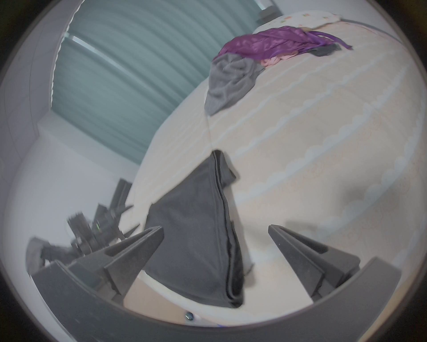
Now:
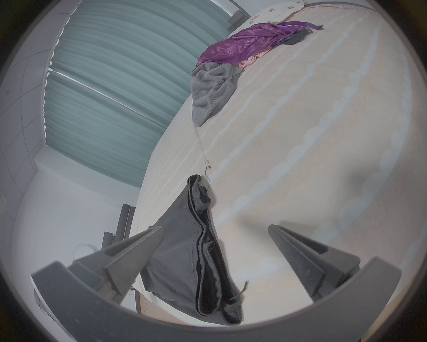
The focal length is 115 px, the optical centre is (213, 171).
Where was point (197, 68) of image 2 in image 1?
[219, 57]
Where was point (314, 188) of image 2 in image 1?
[303, 199]
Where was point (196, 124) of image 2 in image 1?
[208, 112]
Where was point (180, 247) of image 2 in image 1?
[176, 228]
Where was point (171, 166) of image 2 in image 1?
[175, 149]
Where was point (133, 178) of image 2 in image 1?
[133, 154]
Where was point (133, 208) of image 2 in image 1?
[130, 184]
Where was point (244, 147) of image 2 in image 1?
[251, 148]
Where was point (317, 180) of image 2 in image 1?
[308, 193]
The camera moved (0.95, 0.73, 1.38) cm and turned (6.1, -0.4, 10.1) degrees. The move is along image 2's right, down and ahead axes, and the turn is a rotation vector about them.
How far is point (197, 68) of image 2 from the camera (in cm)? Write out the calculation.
In image 1: (219, 57)
Lens distortion: too large to triangulate
Depth ≈ 27.7 cm
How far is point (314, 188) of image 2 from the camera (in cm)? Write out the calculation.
In image 1: (303, 199)
Lens distortion: too large to triangulate
Depth ≈ 8.3 cm
